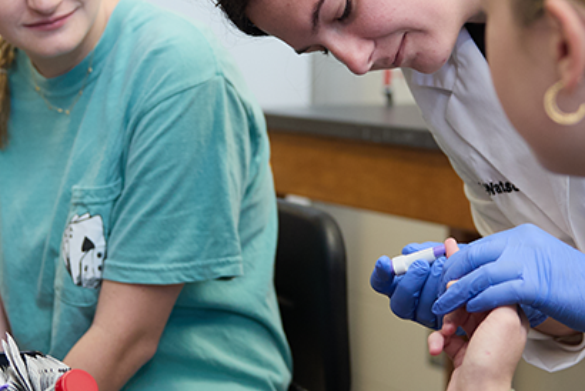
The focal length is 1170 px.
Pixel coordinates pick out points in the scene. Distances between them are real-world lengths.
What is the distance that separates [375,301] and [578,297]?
170 cm

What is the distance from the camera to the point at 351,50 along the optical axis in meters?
1.08

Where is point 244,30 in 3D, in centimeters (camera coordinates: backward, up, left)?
(-118, 17, 5)

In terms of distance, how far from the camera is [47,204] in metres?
1.36

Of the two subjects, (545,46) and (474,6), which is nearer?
(545,46)

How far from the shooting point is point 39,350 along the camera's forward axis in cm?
142

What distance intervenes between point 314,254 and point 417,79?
29 cm

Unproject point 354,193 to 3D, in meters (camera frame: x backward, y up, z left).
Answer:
(-2.26, 0.00, -0.12)

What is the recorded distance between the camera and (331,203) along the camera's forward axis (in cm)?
235

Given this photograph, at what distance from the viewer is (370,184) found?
2221 millimetres

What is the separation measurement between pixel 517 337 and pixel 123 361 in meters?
0.45

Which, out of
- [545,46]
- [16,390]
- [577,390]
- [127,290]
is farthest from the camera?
[577,390]

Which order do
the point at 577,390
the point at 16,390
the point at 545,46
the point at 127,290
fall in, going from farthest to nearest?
1. the point at 577,390
2. the point at 127,290
3. the point at 16,390
4. the point at 545,46

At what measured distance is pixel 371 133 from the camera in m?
2.17

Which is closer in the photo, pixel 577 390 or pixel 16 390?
pixel 16 390

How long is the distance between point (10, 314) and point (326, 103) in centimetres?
184

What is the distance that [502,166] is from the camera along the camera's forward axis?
4.19 feet

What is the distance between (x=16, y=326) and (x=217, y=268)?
0.33 m

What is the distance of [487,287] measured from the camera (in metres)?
0.99

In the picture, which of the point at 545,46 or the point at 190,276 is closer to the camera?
the point at 545,46

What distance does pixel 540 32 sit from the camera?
1.96 ft

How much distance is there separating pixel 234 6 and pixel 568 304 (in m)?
0.42

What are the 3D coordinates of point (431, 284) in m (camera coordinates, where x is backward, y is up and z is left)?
(-1.06, -0.08, -0.13)
